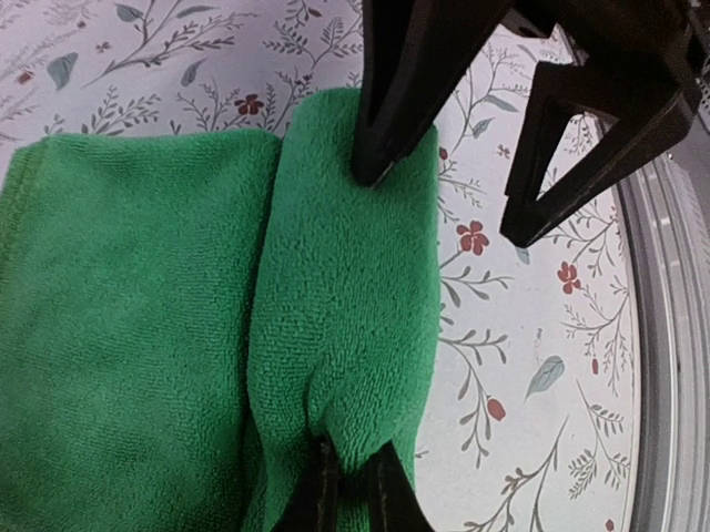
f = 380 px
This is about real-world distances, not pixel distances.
- Can you measure the point at (70, 197) to the point at (314, 176)?
- ~9.1 centimeters
- The point at (492, 175) and the point at (99, 273): distance?
- ~18.6 centimeters
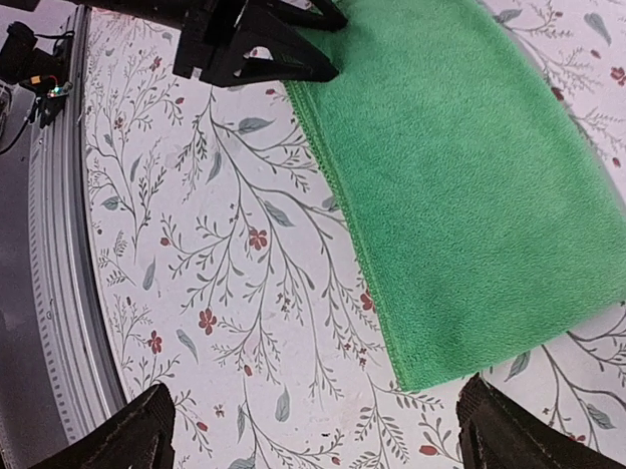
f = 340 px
- Can you measure the point at (269, 40) to the point at (471, 133)?
- ~12.8 centimeters
- The point at (503, 113) and the point at (481, 402): distance?
- ~16.4 centimeters
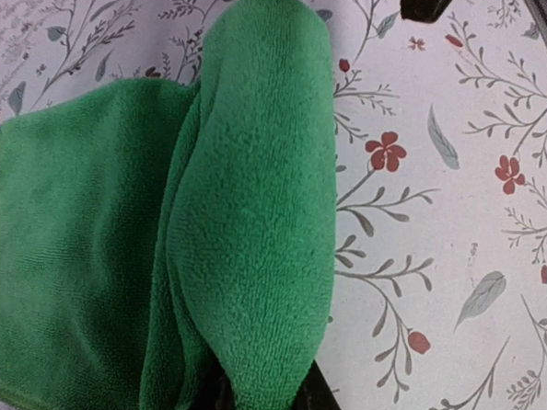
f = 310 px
- Can you measure the point at (110, 113) to the point at (275, 23)?
- ~8.0 centimeters
- The point at (315, 129) and the point at (212, 279): distance?
- ~4.7 centimeters
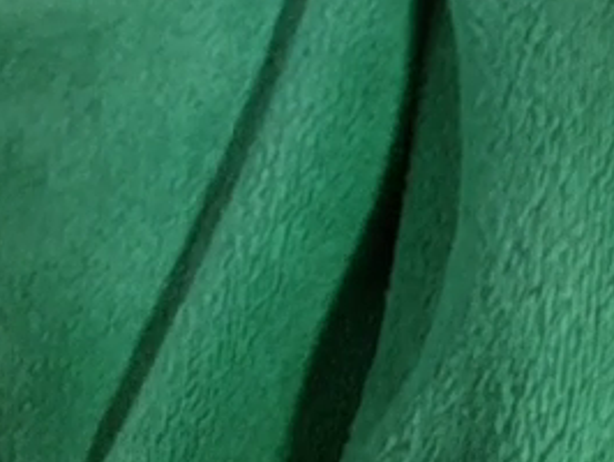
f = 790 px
- Can you measure the point at (312, 49) to the point at (31, 56)?
- ~4.6 centimeters
- The point at (490, 188) and the point at (282, 225): distance?
- ~3.0 centimeters
